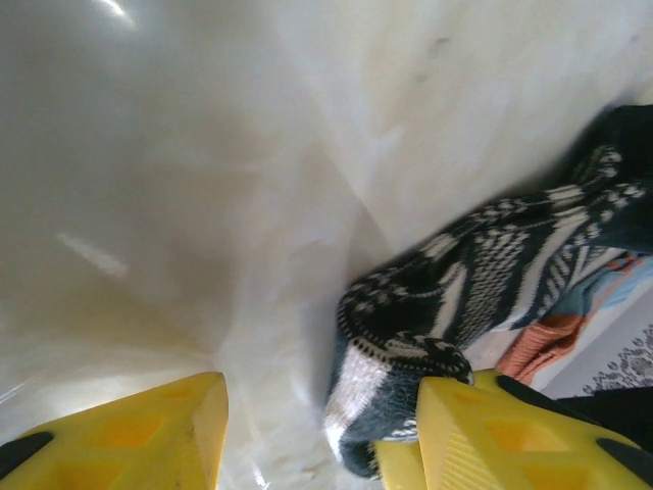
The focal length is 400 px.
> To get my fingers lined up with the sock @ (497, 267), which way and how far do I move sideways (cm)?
right: 5.6
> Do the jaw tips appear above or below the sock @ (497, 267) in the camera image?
below
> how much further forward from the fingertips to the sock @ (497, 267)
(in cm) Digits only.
4.3
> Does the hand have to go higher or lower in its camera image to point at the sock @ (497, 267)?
up
